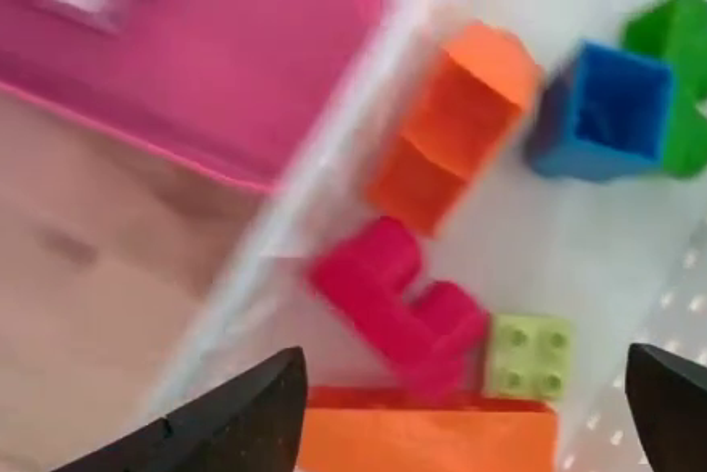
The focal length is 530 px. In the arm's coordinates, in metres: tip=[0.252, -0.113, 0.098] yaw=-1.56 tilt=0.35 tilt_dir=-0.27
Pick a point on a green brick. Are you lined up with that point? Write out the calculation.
Green brick: at (688, 66)
Spot straight below the gripper: (435, 336)
Gap right in the picture ≈ 0.091 m
Gap up in the picture ≈ 0.097 m
Picture right, in the arm's axes = (cos(yaw), sin(yaw)) = (cos(-1.56), sin(-1.56)) = (0.011, -1.000)
Picture up, in the arm's axes = (-sin(yaw), cos(yaw)) = (1.000, 0.011)
Move = gap right × picture right + gap up × picture up = 0.091 × (0.011, -1.000) + 0.097 × (1.000, 0.011) = (0.098, -0.090) m
Target = tip + move = (0.252, -0.113) + (0.098, -0.090) = (0.350, -0.203) m
Length of the move = √(0.098² + (-0.090)²) = 0.133 m
Lined up (within 0.02 m)? 0.133 ≥ 0.02, so no
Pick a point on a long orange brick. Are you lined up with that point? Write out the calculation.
Long orange brick: at (429, 456)
Spot straight below the gripper: (435, 336)
Gap right in the picture ≈ -0.001 m
Gap up in the picture ≈ -0.044 m
Picture right, in the arm's axes = (cos(yaw), sin(yaw)) = (cos(-1.56), sin(-1.56)) = (0.011, -1.000)
Picture up, in the arm's axes = (-sin(yaw), cos(yaw)) = (1.000, 0.011)
Move = gap right × picture right + gap up × picture up = -0.001 × (0.011, -1.000) + (-0.044) × (1.000, 0.011) = (-0.044, 0.001) m
Target = tip + move = (0.252, -0.113) + (-0.044, 0.001) = (0.208, -0.112) m
Length of the move = √((-0.044)² + 0.001²) = 0.044 m
Lined up (within 0.02 m)? 0.044 ≥ 0.02, so no
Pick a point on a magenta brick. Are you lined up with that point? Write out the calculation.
Magenta brick: at (401, 306)
Spot straight below the gripper: (435, 336)
Gap right in the picture ≈ -0.012 m
Gap up in the picture ≈ 0.011 m
Picture right, in the arm's axes = (cos(yaw), sin(yaw)) = (cos(-1.56), sin(-1.56)) = (0.011, -1.000)
Picture up, in the arm's axes = (-sin(yaw), cos(yaw)) = (1.000, 0.011)
Move = gap right × picture right + gap up × picture up = -0.012 × (0.011, -1.000) + 0.011 × (1.000, 0.011) = (0.011, 0.012) m
Target = tip + move = (0.252, -0.113) + (0.011, 0.012) = (0.263, -0.101) m
Length of the move = √(0.011² + 0.012²) = 0.016 m
Lined up (within 0.02 m)? 0.016 < 0.02, so yes
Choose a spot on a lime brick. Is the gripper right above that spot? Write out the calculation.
Lime brick: at (529, 355)
Spot straight below the gripper: (435, 336)
Gap right in the picture ≈ 0.039 m
Gap up in the picture ≈ -0.009 m
Picture right, in the arm's axes = (cos(yaw), sin(yaw)) = (cos(-1.56), sin(-1.56)) = (0.011, -1.000)
Picture up, in the arm's axes = (-sin(yaw), cos(yaw)) = (1.000, 0.011)
Move = gap right × picture right + gap up × picture up = 0.039 × (0.011, -1.000) + (-0.009) × (1.000, 0.011) = (-0.009, -0.039) m
Target = tip + move = (0.252, -0.113) + (-0.009, -0.039) = (0.243, -0.152) m
Length of the move = √((-0.009)² + (-0.039)²) = 0.040 m
Lined up (within 0.02 m)? 0.040 ≥ 0.02, so no
